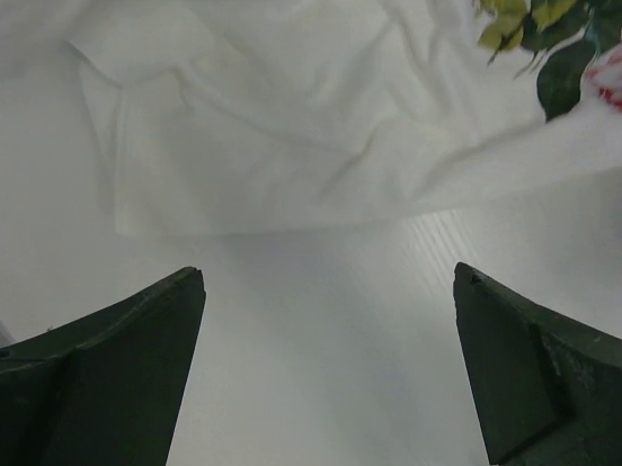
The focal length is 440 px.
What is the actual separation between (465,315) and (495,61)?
0.170 m

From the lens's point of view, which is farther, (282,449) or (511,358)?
(282,449)

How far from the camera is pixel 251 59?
0.249 meters

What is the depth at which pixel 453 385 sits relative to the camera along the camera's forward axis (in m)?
0.295

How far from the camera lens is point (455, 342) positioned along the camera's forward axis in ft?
0.942

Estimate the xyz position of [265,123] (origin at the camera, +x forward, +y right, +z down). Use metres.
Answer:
(0.258, -0.027, -0.065)

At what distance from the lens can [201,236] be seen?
0.280m

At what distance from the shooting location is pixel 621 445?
2.46 inches

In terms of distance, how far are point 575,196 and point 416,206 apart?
9.5cm

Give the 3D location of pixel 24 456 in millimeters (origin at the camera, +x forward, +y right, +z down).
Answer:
(68, -43, 34)

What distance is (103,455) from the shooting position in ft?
0.283

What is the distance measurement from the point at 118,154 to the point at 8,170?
7.4cm

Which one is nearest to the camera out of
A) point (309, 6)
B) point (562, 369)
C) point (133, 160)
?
point (562, 369)

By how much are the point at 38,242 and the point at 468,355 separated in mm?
276

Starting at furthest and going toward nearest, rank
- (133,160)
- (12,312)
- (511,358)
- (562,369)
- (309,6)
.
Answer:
(12,312), (133,160), (309,6), (511,358), (562,369)

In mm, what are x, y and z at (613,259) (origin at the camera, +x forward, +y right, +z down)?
(265, 187, 16)

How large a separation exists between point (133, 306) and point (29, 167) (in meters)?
0.223

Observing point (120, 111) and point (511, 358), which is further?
point (120, 111)

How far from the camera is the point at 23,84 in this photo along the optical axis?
0.263 metres

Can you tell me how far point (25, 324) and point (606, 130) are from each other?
391 millimetres

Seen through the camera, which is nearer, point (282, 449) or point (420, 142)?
point (420, 142)

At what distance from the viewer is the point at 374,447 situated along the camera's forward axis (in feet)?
1.027

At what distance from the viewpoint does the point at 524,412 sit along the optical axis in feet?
0.306
